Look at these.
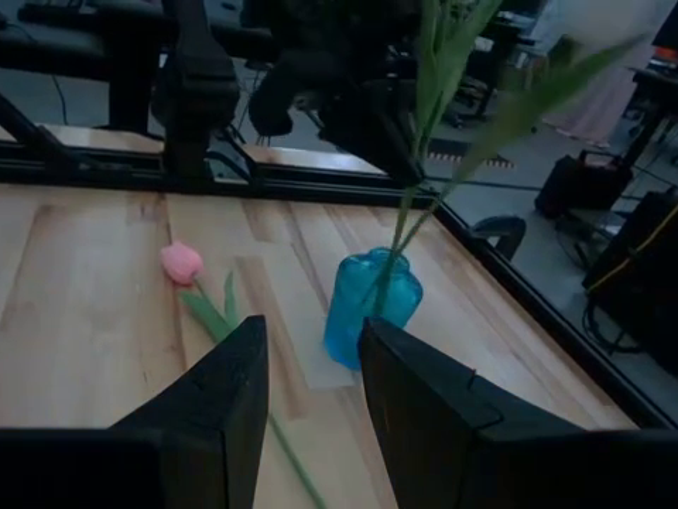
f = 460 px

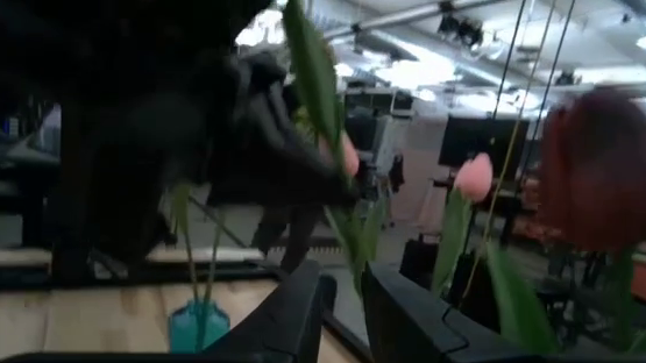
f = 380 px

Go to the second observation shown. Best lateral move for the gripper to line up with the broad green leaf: right.
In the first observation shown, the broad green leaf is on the left.
